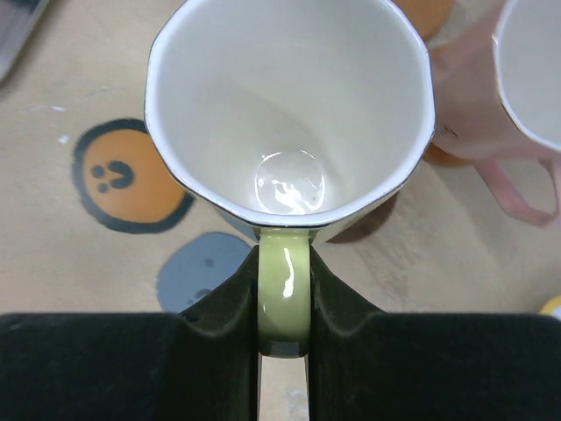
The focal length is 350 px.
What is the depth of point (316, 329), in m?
0.090
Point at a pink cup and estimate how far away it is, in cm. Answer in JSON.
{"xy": [497, 76], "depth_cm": 14.3}
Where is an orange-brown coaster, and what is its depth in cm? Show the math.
Location: (124, 181)
Endpoints: (91, 129), (157, 232)
Size in the image = sqrt((157 - 91)**2 + (232 - 129)**2) = 122 px
Physical size ~ 8.8 cm
Depth = focal length * physical size / size in the image = 350 * 8.8 / 122 = 25.2 cm
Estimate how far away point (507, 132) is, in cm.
15.3
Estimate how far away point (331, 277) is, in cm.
10.5
